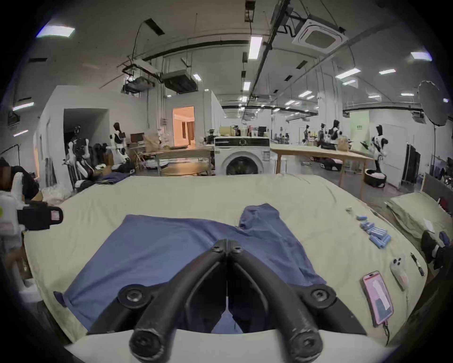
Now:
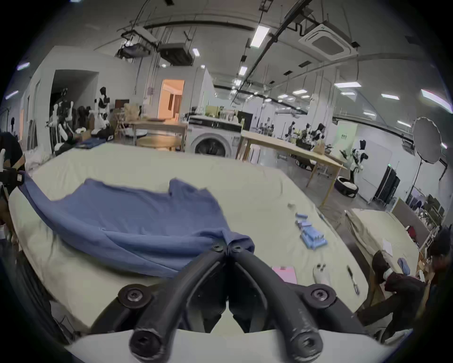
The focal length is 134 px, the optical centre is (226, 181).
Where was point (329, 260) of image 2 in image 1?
[398, 253]
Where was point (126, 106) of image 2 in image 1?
[145, 137]
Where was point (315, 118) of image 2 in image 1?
[327, 116]
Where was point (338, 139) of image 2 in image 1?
[355, 131]
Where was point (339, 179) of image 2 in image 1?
[366, 171]
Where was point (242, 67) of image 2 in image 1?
[245, 82]
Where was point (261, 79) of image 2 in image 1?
[265, 90]
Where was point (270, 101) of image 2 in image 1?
[278, 110]
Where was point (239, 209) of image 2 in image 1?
[309, 226]
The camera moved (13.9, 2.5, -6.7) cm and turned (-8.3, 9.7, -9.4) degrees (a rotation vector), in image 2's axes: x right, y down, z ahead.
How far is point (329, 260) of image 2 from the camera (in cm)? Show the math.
In image 1: (398, 253)
Lens distortion: too large to triangulate
Depth ≈ 33.4 cm
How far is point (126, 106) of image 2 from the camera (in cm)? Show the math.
In image 1: (145, 137)
Lens distortion: too large to triangulate
Depth ≈ 118.1 cm
